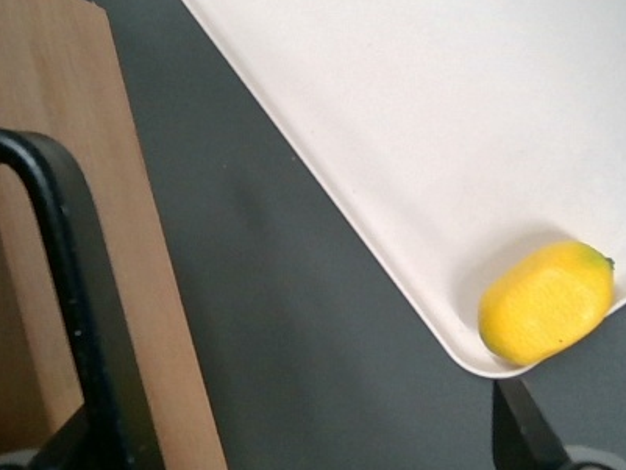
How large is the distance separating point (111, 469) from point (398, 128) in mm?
287

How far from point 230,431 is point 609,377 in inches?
9.77

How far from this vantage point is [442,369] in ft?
1.262

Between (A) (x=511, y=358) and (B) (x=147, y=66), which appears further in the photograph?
(B) (x=147, y=66)

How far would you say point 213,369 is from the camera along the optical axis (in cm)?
42.2

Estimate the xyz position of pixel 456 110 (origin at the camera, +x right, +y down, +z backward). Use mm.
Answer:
(88, -77, -359)

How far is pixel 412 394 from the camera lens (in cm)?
39.1

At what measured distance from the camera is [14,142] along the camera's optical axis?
0.415ft

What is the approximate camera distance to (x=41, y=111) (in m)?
0.197

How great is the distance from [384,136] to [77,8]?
0.194m

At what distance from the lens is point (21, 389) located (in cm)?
15.0

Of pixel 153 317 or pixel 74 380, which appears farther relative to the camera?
pixel 153 317

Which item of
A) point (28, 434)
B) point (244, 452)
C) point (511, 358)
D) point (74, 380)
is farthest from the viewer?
point (244, 452)

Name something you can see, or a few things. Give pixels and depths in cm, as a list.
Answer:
- handle [77,263]: 12.0 cm

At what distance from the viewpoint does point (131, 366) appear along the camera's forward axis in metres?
0.129

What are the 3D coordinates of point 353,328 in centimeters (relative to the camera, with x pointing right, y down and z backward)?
(2.7, 6.0, -39.5)

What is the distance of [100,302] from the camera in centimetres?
12.3

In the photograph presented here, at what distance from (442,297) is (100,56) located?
9.44 inches
